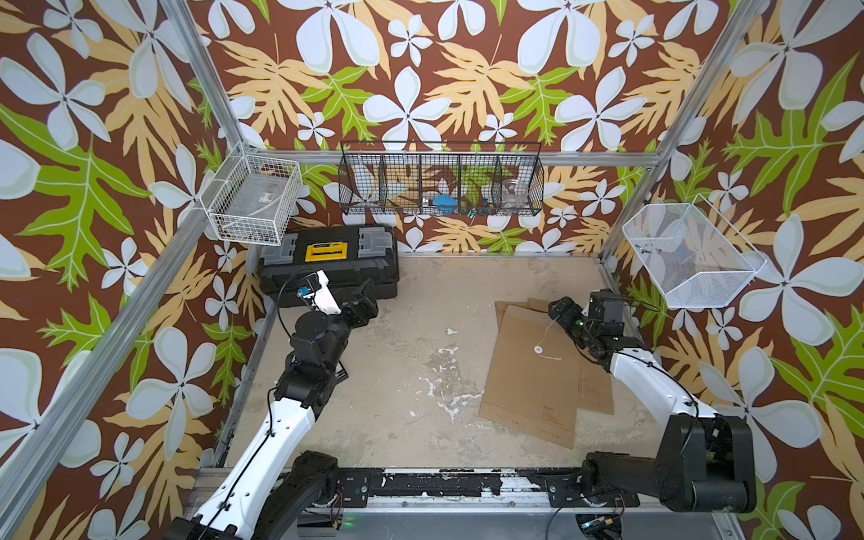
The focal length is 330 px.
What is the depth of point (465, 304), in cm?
108.7
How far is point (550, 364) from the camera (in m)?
0.95
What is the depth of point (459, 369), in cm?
94.8
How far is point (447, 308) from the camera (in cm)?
108.2
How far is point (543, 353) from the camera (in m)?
0.97
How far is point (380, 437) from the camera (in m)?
0.83
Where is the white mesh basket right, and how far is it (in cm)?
(673, 240), 90.5 cm
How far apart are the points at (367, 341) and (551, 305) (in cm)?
54.3
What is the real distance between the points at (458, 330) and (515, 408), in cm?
28.4
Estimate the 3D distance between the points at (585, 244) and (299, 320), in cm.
108.4
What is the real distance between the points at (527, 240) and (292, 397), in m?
0.97
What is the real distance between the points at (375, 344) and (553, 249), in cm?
75.4
